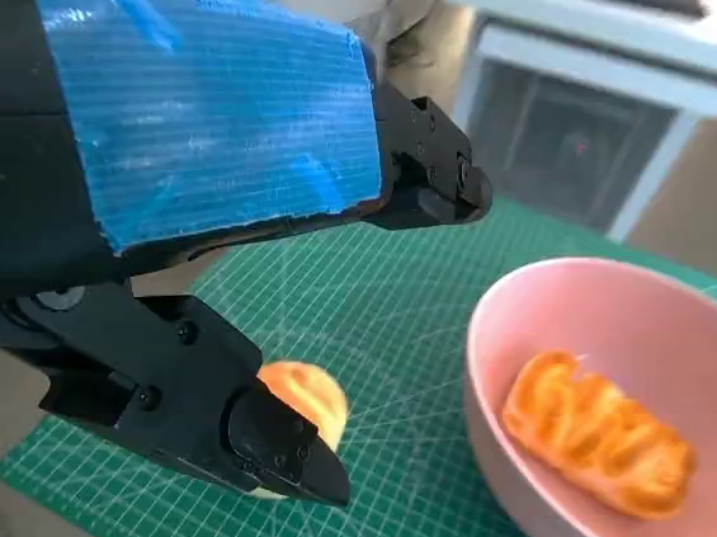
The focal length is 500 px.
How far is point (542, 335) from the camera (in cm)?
31.9
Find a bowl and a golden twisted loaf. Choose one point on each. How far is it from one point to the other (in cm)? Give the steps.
Bowl: at (711, 377), depth ≈ 30.4 cm
Golden twisted loaf: at (579, 424), depth ≈ 27.5 cm
Gap in the image plane ≈ 9.6 cm
Depth gap = 30.4 − 27.5 = 2.9 cm
Distance = √(gap in the image plane² + depth gap²) = √(9.6² + 2.9²) = 10.0 cm
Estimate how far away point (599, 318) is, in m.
0.320
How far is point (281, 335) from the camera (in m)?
0.349
